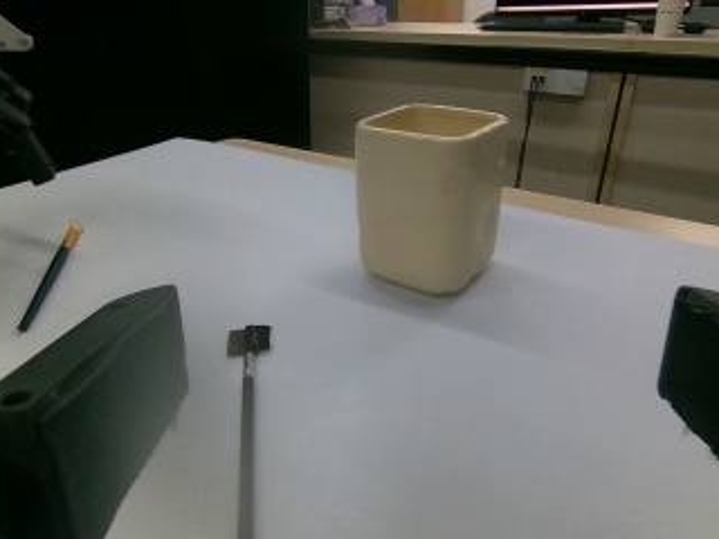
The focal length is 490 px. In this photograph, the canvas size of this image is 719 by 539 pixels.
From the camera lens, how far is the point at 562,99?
1.376m

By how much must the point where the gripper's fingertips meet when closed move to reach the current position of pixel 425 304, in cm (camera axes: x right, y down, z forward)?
(3.2, 1.7, 21.6)

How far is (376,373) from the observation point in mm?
269

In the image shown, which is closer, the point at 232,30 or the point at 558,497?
the point at 558,497

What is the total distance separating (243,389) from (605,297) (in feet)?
0.798

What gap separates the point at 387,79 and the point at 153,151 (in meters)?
1.140

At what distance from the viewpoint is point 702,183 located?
1.288 meters

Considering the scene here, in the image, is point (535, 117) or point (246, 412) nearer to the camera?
point (246, 412)

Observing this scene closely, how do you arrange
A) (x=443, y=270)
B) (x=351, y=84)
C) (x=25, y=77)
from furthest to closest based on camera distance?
(x=351, y=84) > (x=25, y=77) > (x=443, y=270)

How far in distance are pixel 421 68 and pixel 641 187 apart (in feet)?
2.494

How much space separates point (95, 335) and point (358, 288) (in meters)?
0.281

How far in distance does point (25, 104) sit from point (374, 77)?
140.6 cm

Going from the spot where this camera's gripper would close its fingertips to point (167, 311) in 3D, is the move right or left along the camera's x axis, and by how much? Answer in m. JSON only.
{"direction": "left", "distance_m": 0.044}

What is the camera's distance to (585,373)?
26.3 cm

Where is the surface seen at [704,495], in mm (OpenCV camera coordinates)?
(144, 94, 197)

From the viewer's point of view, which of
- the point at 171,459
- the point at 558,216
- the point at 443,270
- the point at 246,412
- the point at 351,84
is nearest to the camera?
the point at 171,459

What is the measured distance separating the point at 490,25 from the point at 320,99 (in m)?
0.646

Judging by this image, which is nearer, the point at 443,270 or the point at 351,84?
the point at 443,270

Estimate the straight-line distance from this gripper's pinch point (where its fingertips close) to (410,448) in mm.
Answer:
137

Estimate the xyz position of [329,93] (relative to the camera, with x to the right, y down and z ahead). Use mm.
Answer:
(-109, -642, 1776)

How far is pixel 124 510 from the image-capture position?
20.4 cm

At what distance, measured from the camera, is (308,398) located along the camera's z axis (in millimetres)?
256

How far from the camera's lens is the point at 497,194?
1.072 feet

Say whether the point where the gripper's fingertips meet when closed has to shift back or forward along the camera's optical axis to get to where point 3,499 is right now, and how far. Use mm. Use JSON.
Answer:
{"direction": "back", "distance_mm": 58}

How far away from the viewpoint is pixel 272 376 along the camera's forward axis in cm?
27.1

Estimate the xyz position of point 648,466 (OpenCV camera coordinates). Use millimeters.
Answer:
(128, 87, 210)

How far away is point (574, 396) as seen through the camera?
0.817 feet
